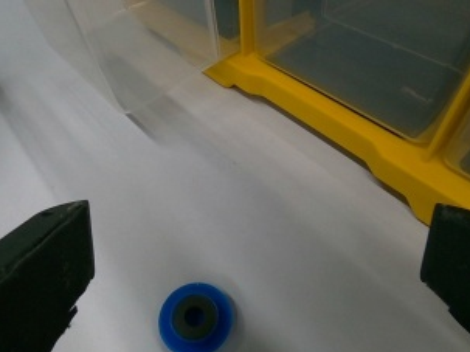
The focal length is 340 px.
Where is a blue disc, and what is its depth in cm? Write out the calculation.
Location: (197, 314)
Edges: (163, 304), (227, 336)
Apparent size = sqrt((227 - 163)^2 + (336 - 304)^2) = 72 px
True size ≈ 2.9 cm
Distance = focal length * true size / apparent size = 340 * 2.9 / 72 = 13.7 cm
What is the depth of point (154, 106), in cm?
22.9
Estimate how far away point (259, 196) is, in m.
0.175
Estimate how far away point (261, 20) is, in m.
0.191
